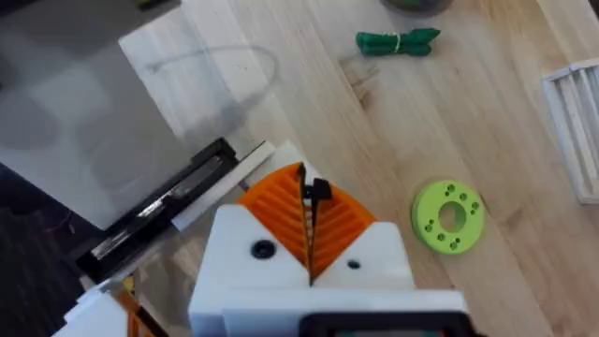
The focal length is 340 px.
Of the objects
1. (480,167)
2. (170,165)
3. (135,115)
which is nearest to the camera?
(135,115)

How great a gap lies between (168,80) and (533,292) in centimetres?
52.1

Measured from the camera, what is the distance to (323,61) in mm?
421

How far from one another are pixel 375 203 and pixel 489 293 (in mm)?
185

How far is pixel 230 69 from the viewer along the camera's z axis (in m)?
0.40

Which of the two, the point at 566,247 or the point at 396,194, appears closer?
the point at 396,194

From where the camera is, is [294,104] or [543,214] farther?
[543,214]

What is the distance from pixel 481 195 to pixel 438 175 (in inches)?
2.56

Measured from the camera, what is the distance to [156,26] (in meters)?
0.39

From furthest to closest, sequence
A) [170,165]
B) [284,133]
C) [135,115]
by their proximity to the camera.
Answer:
[284,133], [170,165], [135,115]

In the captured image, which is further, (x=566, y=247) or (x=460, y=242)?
(x=566, y=247)

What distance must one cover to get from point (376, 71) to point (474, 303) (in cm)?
31.3

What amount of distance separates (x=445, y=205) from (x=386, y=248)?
12.25 inches

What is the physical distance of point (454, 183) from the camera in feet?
1.36

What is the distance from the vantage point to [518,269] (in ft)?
1.44

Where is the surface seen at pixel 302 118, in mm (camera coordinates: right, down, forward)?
(-1, -53, 408)

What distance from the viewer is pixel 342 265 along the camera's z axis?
0.14m

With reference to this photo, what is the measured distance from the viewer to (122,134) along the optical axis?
143 millimetres

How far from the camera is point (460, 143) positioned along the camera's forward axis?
1.459ft

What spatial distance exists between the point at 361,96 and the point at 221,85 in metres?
0.17

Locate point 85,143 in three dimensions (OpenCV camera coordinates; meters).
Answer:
(-0.085, -0.008, 0.134)

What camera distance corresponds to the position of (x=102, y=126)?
0.14 m

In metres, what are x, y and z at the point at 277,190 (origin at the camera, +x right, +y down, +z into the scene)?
(-0.013, 0.014, 0.175)
